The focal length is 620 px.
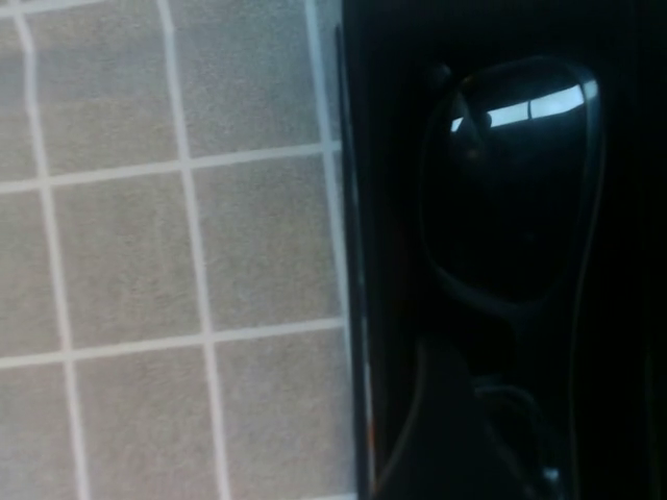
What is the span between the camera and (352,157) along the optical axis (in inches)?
6.63

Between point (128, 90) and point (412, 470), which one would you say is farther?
point (128, 90)

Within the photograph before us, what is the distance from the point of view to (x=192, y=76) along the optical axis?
0.561ft

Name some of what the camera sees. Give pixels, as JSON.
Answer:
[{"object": "glasses", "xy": [511, 188]}]

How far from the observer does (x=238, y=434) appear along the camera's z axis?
0.17 m

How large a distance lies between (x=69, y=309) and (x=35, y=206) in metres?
0.03

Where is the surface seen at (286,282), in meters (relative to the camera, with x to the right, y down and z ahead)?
(-0.011, 0.007, 0.171)

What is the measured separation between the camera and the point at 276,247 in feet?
0.56

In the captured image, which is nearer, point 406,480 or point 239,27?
point 406,480

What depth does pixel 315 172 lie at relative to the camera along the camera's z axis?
17.1 centimetres

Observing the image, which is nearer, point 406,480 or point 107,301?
point 406,480

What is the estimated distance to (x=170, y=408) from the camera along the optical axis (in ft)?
0.57

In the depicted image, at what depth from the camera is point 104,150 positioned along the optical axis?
172 mm

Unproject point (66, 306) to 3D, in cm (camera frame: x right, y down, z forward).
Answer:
(-7.1, 1.4, 17.3)

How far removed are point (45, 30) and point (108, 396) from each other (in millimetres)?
101

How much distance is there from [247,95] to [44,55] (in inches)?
2.22

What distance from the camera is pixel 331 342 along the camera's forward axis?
17.1 centimetres

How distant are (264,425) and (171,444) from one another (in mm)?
26
